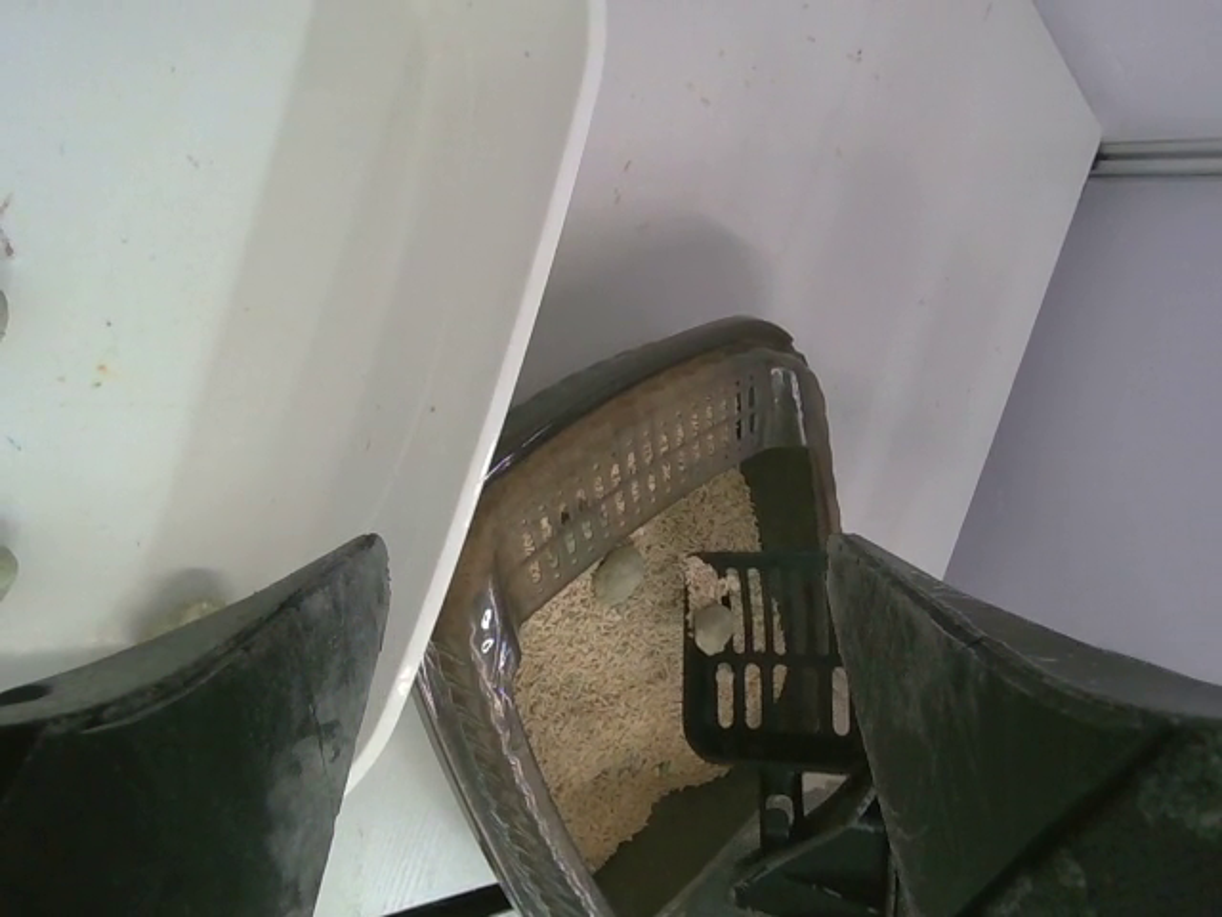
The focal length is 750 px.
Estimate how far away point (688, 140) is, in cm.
39.0
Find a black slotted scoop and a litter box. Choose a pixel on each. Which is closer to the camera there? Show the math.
Black slotted scoop: pixel (760, 705), depth ≈ 39.3 cm
Litter box: pixel (715, 400), depth ≈ 35.4 cm
Compare the depths: 35.4 < 39.3
Answer: litter box
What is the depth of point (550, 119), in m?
0.261
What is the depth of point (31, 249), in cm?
22.7
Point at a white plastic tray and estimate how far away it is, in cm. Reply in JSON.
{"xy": [281, 220], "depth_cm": 27.2}
